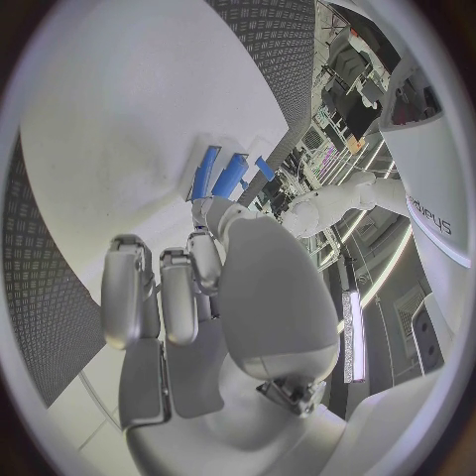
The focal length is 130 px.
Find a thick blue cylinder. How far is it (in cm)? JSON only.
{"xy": [230, 178], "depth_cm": 14.0}
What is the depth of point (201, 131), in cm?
9.2
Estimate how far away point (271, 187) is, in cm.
163.8
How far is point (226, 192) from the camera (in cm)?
15.1
